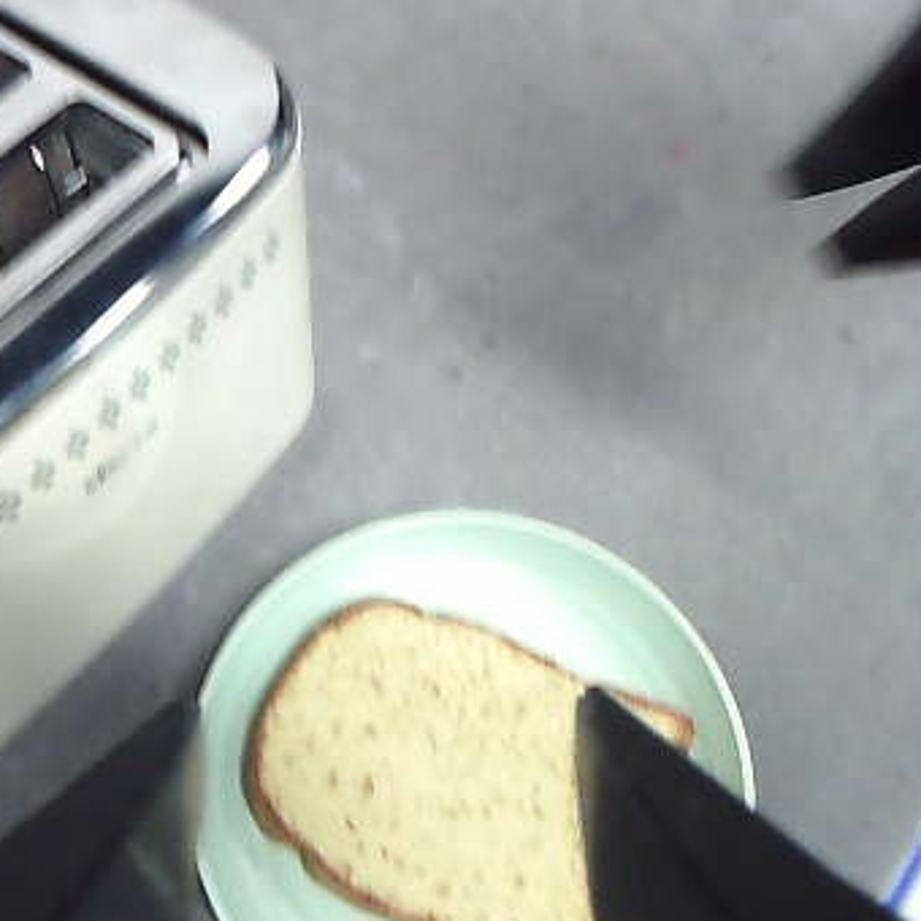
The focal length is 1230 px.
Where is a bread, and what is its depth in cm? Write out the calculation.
Pixel: (410, 757)
Opposite edges: (383, 915), (545, 662)
Apparent size = √((545 - 383)² + (915 - 662)²) = 300 px
Actual size ≈ 10.7 cm
Distance = focal length · actual size / apparent size = 1230 · 10.7 / 300 = 43.9 cm
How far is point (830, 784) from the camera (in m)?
0.468
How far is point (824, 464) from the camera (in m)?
0.541
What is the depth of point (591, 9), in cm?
69.7
